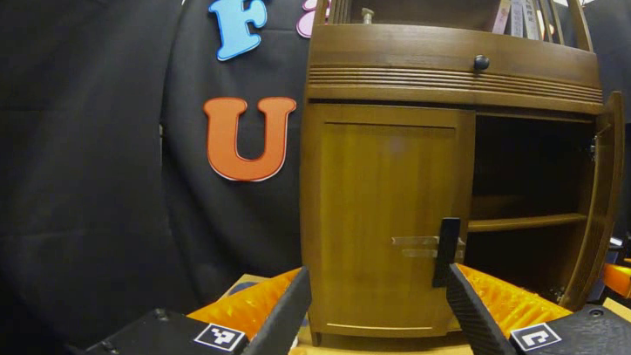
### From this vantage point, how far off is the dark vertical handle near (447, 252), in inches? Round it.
16

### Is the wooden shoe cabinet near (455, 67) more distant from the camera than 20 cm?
Yes

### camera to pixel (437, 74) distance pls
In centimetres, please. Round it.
36

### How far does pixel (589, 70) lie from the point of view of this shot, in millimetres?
283

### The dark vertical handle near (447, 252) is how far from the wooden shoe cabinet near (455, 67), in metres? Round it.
0.34

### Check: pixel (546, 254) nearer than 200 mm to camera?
No

